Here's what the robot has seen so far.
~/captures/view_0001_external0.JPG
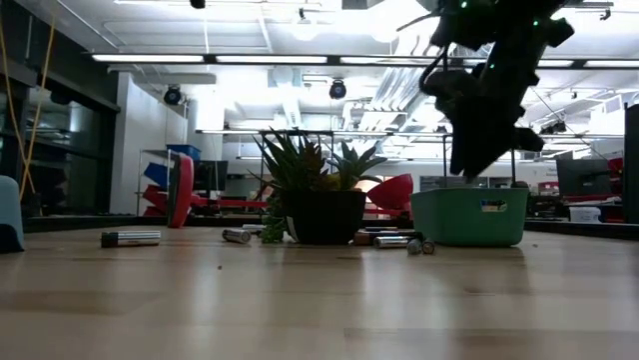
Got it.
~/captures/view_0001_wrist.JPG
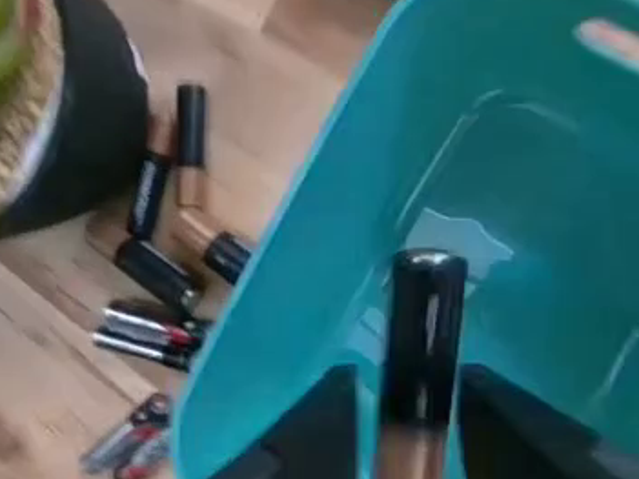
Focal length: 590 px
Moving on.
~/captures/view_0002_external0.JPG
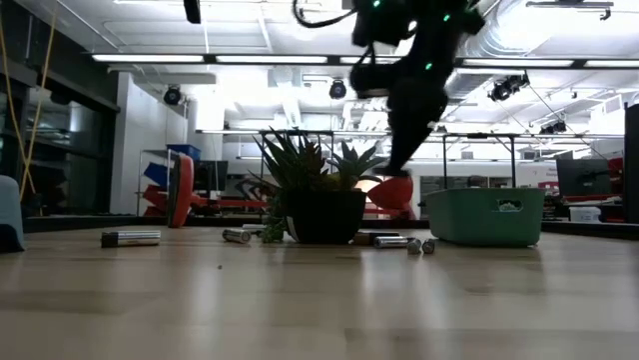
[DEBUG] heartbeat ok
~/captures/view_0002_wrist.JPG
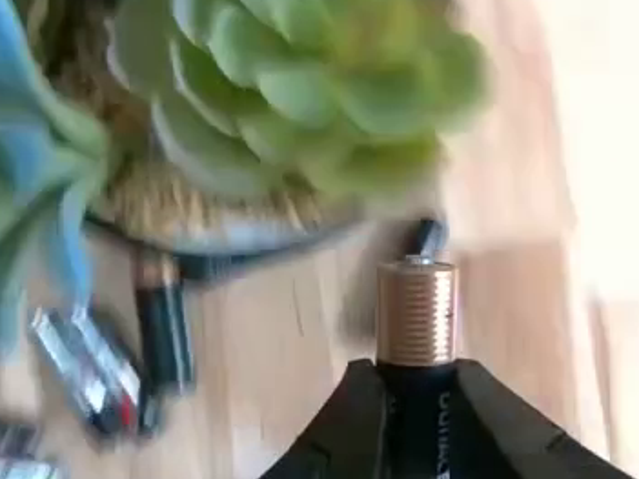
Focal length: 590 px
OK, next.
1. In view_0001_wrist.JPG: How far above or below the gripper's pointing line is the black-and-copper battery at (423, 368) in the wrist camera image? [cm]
You need 0.6cm up.
